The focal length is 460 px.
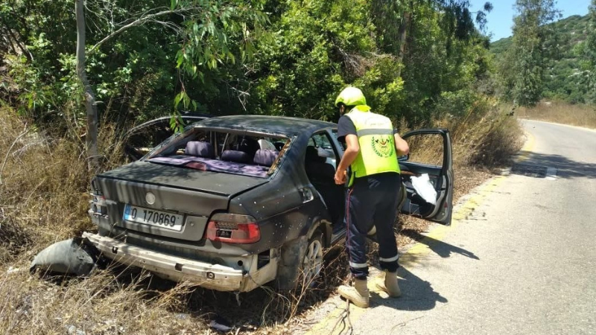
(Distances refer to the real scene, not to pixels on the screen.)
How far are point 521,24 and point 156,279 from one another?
5056 cm

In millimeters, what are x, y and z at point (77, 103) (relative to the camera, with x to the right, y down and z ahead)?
(-2279, -667, 4766)

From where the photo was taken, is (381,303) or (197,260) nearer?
(197,260)

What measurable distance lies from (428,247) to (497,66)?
148ft

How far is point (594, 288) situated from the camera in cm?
486

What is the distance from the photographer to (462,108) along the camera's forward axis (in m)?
12.6

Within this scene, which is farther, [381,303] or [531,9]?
[531,9]

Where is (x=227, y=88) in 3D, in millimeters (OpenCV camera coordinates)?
(-1172, -1309, 7664)

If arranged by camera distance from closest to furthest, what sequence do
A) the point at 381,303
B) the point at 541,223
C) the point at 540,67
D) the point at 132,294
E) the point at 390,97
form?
the point at 132,294, the point at 381,303, the point at 541,223, the point at 390,97, the point at 540,67

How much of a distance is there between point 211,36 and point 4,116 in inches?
112

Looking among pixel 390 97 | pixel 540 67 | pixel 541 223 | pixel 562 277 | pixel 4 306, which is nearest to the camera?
pixel 4 306

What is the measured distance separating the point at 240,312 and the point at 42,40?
14.5 ft

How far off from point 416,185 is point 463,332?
2258 millimetres

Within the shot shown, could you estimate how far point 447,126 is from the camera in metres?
11.9

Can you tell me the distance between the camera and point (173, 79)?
6.43 meters

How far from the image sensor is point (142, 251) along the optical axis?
3527 millimetres

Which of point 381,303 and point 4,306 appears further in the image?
point 381,303

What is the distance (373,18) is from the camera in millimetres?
11250

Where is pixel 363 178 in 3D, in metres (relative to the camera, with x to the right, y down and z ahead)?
(0.57, 0.09, 3.98)

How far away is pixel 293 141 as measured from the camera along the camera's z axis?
4277 millimetres

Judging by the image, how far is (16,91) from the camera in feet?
21.4

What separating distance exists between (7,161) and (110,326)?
8.55 feet

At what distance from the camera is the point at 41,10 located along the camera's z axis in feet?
19.5
